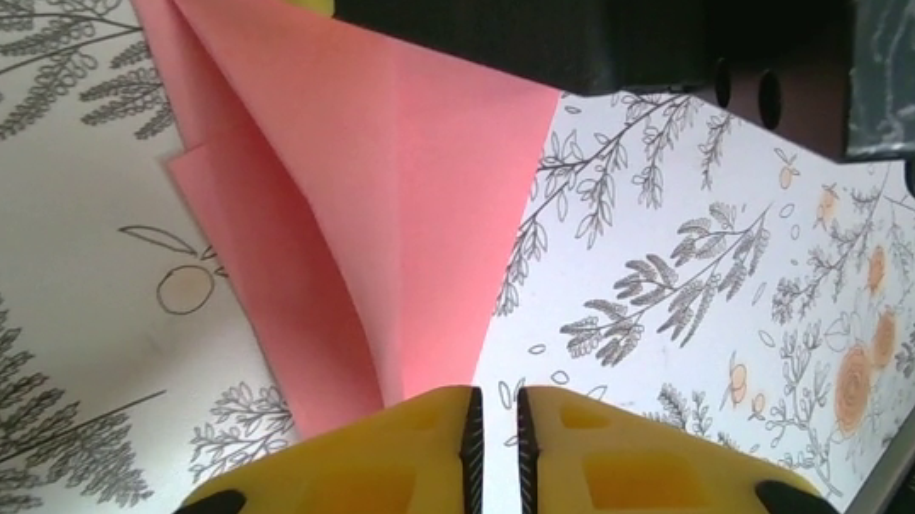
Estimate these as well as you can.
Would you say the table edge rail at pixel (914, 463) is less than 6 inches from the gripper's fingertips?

no

